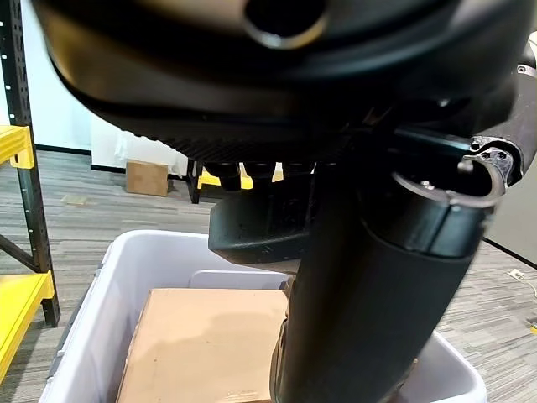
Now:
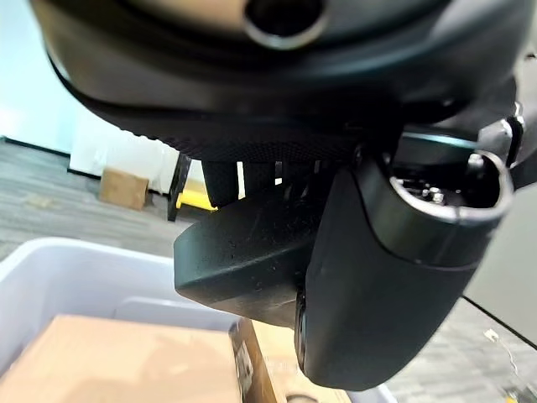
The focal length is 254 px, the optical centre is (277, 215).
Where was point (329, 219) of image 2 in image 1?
moved
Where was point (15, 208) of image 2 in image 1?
[59, 209]
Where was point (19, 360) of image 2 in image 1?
[138, 324]
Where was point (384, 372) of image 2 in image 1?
on the gripper
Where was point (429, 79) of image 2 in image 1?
on the gripper
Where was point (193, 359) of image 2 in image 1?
[263, 311]
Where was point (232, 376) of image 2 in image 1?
hidden
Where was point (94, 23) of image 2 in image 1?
on the gripper
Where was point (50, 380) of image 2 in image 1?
[167, 335]
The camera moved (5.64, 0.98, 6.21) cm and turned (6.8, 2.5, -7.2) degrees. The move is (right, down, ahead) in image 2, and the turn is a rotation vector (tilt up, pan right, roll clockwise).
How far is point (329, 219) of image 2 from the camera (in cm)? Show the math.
Same point in image 1: it moved, so can't triangulate
Depth by eye ≈ 7.5 cm
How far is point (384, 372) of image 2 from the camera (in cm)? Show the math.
Same point in image 1: it moves with the camera, so can't triangulate
Depth by eye ≈ 9.2 cm
